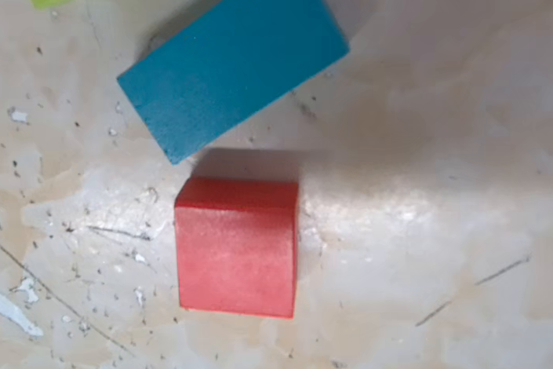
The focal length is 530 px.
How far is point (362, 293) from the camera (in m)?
0.15
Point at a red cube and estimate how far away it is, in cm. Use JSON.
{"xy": [236, 219], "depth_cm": 12.8}
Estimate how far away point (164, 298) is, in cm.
15.9
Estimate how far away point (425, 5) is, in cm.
12.1
